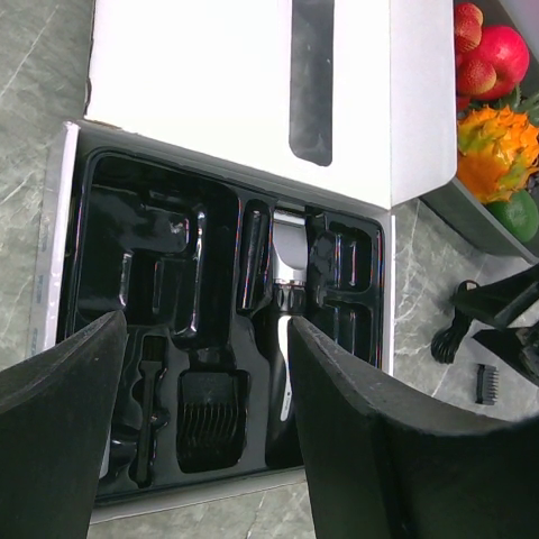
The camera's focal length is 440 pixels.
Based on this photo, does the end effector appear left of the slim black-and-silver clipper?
yes
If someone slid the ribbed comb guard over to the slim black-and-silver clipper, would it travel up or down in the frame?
up
